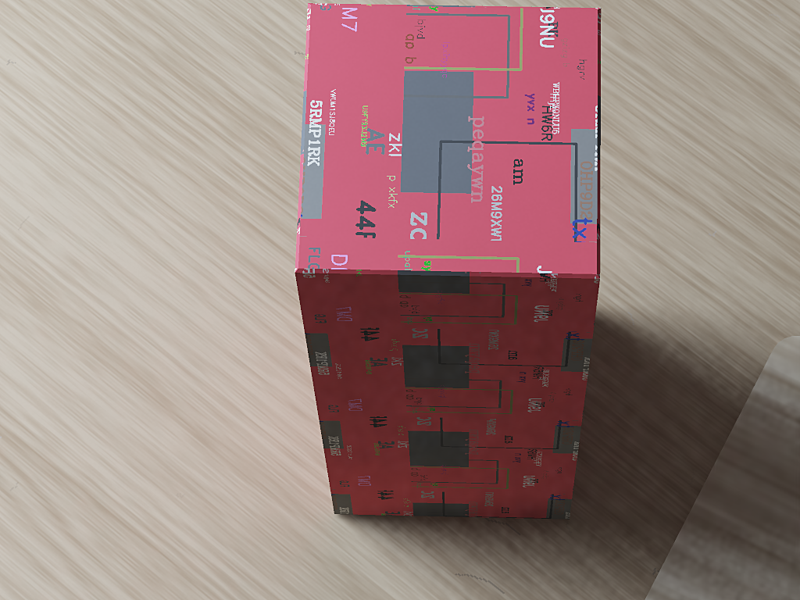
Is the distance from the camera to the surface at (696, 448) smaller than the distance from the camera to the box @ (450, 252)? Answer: No
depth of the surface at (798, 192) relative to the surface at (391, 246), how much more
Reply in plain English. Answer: My estimate is 22 centimetres.
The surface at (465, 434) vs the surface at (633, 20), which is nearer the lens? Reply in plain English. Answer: It looks like the surface at (465, 434) is nearer.
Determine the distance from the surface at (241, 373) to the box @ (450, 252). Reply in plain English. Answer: Estimated: 21 centimetres.
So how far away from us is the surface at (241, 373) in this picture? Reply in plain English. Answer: It's about 81 centimetres away.
